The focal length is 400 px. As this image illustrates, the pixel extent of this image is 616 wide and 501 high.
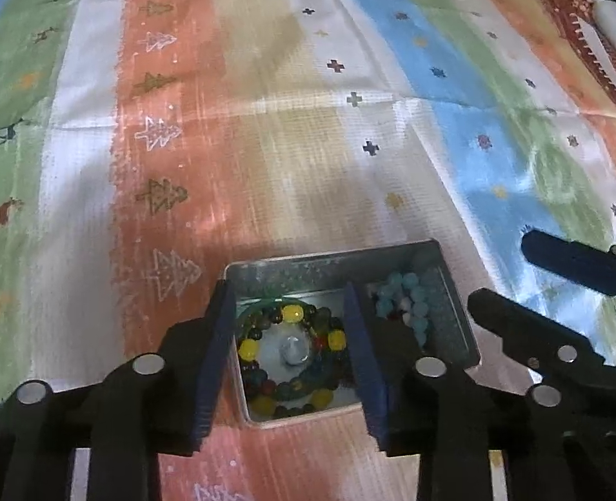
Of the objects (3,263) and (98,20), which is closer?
(3,263)

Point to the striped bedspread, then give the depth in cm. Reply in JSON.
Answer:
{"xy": [217, 79], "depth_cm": 35.6}

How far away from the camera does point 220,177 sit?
31.3 cm

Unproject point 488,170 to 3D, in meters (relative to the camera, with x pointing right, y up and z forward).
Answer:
(0.191, 0.079, 0.381)

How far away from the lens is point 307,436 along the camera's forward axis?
0.24 metres

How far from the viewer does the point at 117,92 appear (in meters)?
0.32

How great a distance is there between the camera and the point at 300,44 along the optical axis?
0.40m

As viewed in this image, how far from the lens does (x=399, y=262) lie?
0.876ft

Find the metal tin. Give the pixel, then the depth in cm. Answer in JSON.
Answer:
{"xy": [334, 263], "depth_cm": 24.4}

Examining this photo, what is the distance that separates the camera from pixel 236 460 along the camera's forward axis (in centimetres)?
22.2

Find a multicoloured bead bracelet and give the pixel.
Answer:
(288, 357)

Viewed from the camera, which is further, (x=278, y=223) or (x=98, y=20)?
(x=98, y=20)

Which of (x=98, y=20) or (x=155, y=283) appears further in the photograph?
(x=98, y=20)

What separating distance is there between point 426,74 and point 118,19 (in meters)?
0.38

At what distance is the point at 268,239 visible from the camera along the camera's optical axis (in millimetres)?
300

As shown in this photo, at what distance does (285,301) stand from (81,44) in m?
0.35

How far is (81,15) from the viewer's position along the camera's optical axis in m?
0.35

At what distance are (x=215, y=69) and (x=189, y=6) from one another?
0.13m

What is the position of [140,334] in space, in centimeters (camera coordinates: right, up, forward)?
(-10.8, -5.8, 24.1)

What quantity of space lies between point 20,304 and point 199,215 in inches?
6.05
